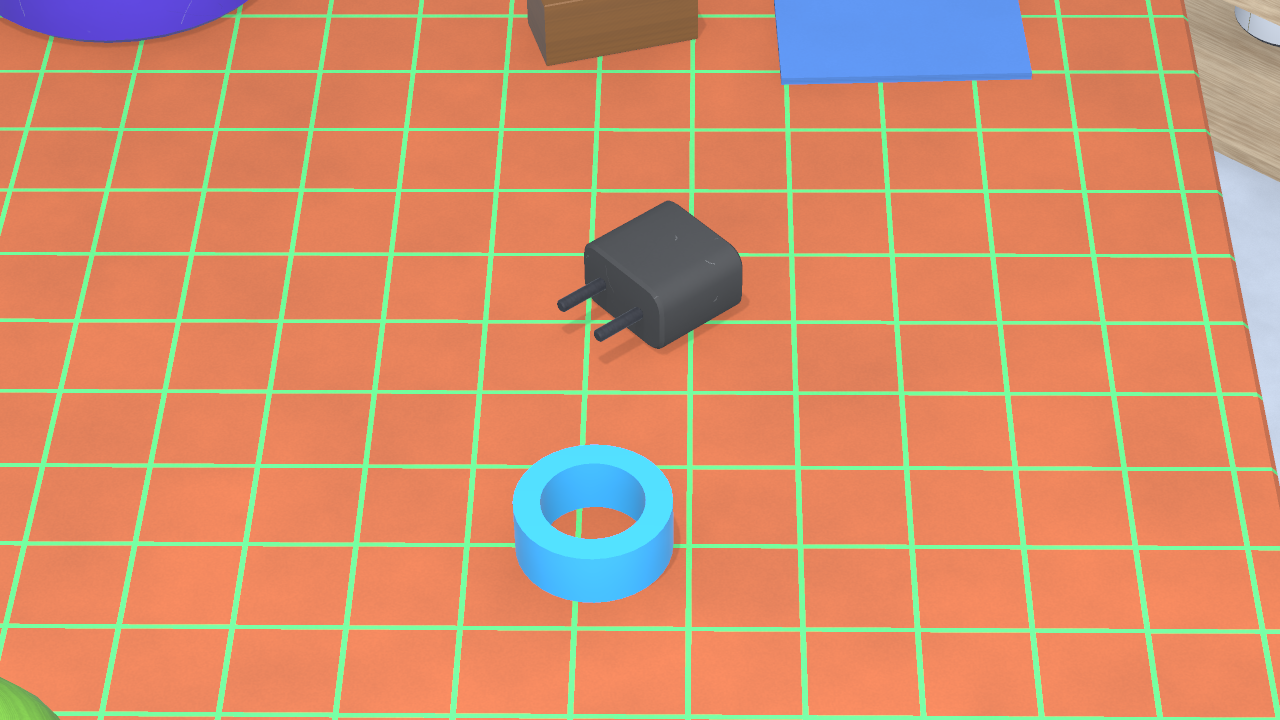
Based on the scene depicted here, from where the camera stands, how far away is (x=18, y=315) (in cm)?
99.1

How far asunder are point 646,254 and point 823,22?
0.562 ft

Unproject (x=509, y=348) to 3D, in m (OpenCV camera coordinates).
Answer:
(-0.043, -0.004, 0.976)

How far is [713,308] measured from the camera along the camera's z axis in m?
0.98

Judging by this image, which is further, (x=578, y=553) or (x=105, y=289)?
(x=105, y=289)

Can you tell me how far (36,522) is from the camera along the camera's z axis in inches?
36.23

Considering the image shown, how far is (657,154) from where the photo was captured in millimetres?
1049

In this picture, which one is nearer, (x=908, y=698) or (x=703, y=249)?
(x=908, y=698)

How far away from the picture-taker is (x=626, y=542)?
88.4cm

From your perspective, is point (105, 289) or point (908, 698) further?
point (105, 289)

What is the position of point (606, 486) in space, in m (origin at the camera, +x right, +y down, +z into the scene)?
(-0.010, 0.039, 0.915)

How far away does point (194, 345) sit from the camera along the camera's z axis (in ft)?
3.21

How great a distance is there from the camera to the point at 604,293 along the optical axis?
38.67 inches

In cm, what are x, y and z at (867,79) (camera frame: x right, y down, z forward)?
(8.2, -10.2, 107.7)

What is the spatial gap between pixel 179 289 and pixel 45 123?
0.354 feet

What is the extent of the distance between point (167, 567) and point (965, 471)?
0.25m

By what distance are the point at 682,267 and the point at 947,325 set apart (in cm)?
9.1

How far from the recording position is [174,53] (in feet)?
3.60

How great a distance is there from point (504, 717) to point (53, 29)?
37.2cm

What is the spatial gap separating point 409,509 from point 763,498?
0.11 meters

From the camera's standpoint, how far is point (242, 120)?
1.07 m
